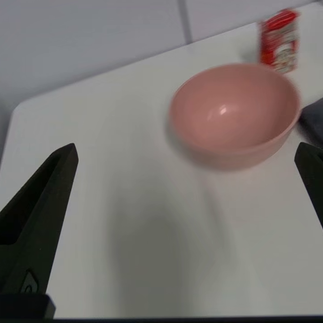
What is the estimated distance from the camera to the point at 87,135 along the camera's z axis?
48.0cm

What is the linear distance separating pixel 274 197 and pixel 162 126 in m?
0.200

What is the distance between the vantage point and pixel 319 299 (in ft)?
0.840

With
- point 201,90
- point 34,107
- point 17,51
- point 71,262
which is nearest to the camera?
point 71,262

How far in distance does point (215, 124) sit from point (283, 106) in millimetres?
97

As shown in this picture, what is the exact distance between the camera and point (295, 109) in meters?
0.304

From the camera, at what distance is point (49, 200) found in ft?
0.293

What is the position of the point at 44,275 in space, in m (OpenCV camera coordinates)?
(-0.033, 0.033, 0.083)

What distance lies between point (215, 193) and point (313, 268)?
0.130m

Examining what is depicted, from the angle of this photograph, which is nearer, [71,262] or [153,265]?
[153,265]

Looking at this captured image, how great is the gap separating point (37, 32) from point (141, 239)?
0.398 metres

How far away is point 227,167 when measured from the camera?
322 mm

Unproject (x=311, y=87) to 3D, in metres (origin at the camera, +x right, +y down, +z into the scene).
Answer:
(0.217, -0.107, 0.413)

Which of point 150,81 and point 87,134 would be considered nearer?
point 87,134

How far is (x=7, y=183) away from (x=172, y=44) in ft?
1.272

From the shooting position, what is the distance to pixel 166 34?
0.546 m

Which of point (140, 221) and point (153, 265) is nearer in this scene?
point (153, 265)

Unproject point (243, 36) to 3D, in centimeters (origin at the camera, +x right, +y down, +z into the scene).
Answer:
(15.2, -23.1, 53.4)

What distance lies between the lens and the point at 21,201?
0.088 metres

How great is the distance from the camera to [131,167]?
1.352 ft

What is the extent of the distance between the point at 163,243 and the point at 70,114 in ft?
1.029

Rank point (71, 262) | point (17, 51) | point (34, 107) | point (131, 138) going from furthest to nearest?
point (34, 107), point (17, 51), point (131, 138), point (71, 262)

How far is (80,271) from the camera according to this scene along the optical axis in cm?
33.7
